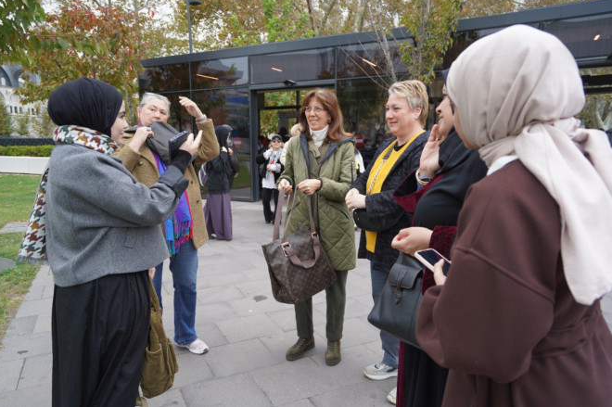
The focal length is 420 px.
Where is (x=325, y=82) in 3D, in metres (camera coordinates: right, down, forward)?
(0.46, -2.92, 10.09)

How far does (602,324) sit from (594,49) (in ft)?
26.8

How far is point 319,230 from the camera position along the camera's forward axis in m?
3.00

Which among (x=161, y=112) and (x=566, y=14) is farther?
(x=566, y=14)

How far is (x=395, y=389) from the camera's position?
8.90ft

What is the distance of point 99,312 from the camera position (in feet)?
5.94

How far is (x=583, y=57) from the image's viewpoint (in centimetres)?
750

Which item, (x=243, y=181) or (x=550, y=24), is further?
(x=243, y=181)

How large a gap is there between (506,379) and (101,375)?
1703 millimetres

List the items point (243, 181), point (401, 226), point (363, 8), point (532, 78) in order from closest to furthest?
point (532, 78) → point (401, 226) → point (243, 181) → point (363, 8)

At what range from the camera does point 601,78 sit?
747 cm

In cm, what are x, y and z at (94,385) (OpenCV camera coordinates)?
(-94, 80, 184)

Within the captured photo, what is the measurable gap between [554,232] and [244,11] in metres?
21.5

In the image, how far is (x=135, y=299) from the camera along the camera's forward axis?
1.90m

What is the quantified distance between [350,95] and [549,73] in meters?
9.28

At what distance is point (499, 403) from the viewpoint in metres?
1.05

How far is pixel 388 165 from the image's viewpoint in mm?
2619

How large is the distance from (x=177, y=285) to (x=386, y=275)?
1577 millimetres

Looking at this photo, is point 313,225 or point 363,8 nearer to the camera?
point 313,225

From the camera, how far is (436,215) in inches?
64.2

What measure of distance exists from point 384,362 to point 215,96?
10.1 metres

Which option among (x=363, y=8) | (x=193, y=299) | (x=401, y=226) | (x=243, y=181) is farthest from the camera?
(x=363, y=8)

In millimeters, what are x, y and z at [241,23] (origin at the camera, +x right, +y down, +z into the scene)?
(-3092, -8638, 20002)
